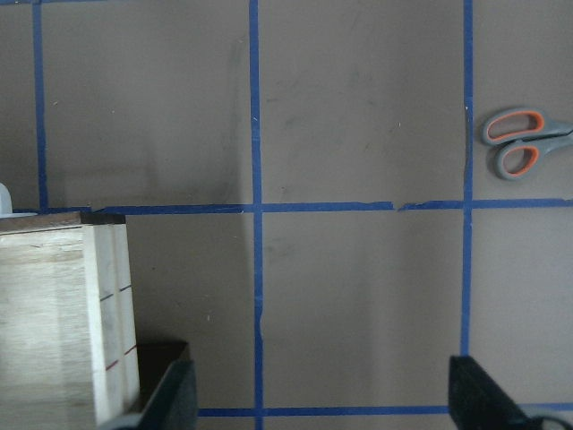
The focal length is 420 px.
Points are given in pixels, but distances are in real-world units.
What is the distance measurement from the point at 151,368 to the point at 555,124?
0.505 m

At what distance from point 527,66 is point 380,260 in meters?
0.270

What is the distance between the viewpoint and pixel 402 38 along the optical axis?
0.458 m

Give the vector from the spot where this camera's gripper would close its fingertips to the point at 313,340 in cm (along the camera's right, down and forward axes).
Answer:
(1.8, 8.7, 32.3)

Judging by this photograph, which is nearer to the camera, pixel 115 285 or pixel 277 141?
pixel 115 285

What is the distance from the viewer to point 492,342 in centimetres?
48.1

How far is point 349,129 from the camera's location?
1.529ft

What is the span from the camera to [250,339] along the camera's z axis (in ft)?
1.586

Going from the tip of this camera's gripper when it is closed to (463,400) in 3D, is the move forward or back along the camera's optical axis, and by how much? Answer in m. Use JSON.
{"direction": "back", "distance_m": 0.028}

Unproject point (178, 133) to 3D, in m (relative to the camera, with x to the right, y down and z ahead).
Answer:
(-0.123, -0.094, 0.468)

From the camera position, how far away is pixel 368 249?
1.558 feet

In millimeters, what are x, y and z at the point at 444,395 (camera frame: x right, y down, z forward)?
(184, 210, 486)

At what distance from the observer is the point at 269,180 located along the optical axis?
0.471 m

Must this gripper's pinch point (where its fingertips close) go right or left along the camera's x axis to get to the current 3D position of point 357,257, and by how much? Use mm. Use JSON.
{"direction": "right", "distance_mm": 68}

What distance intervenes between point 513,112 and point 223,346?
0.418 metres

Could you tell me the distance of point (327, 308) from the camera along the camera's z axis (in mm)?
480

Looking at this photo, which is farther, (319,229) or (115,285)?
(319,229)

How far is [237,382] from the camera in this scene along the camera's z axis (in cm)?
48.7

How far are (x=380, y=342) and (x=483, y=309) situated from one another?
123mm

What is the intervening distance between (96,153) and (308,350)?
1.088ft

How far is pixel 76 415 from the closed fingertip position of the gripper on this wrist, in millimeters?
296

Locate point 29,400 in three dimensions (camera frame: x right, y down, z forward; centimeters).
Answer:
(-22.1, 15.8, 35.5)

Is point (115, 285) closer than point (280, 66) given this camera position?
Yes

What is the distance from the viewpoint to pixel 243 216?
47.4 cm

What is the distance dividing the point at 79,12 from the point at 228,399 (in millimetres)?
471
